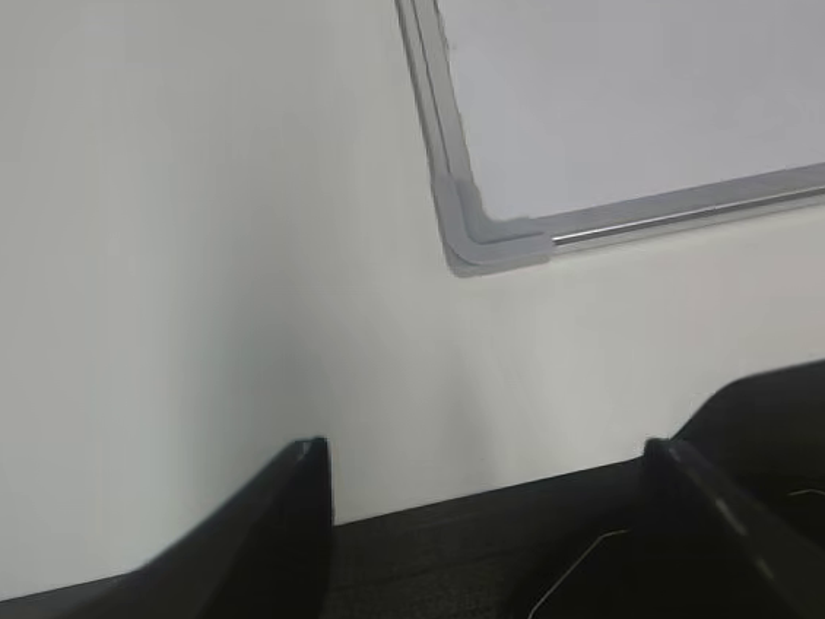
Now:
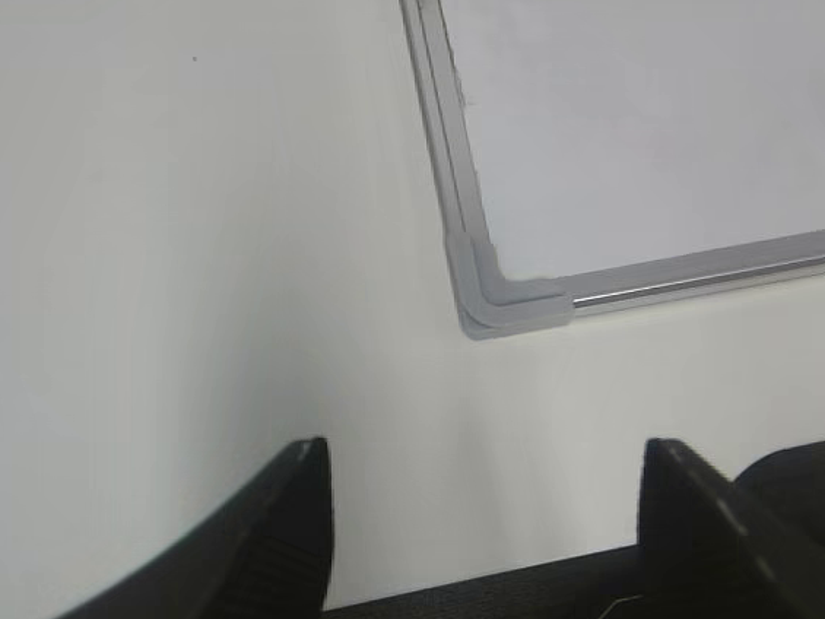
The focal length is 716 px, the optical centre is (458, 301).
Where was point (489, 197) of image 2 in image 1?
[474, 141]
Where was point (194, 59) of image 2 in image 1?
[181, 6]
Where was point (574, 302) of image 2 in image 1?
[555, 240]
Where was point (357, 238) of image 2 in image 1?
[346, 182]
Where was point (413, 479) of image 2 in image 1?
[406, 408]
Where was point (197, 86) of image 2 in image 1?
[185, 34]
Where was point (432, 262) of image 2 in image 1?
[420, 204]
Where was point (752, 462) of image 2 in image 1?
[722, 386]
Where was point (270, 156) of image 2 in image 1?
[260, 103]
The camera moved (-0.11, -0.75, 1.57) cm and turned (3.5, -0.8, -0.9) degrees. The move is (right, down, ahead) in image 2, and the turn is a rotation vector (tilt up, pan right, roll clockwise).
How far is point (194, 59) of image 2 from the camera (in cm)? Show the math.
Same point in image 1: (181, 6)
Lens distortion: small
Corrected for the turn = (181, 6) rotated by (-3.5, 0.8, 0.9) degrees = (203, 53)
Shift in x = 203 - 194 = 9 px, too small to triangulate
Depth by eye ~ 35.9 cm
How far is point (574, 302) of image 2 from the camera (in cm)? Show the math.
Same point in image 1: (555, 240)
Lens distortion: small
Corrected for the turn = (555, 240) rotated by (-3.5, 0.8, 0.9) degrees = (565, 285)
Shift in y = 285 - 302 = -17 px
Pixels from centre = 285 - 301 = -16 px
Depth = (focal length * move down - pixels from centre * move ahead) / shift = (716 * (-0.75) - (-16) * 1.57) / (-17) = (-537 - (-25.12)) / (-17) = -511.88 / (-17) = 30.1 cm
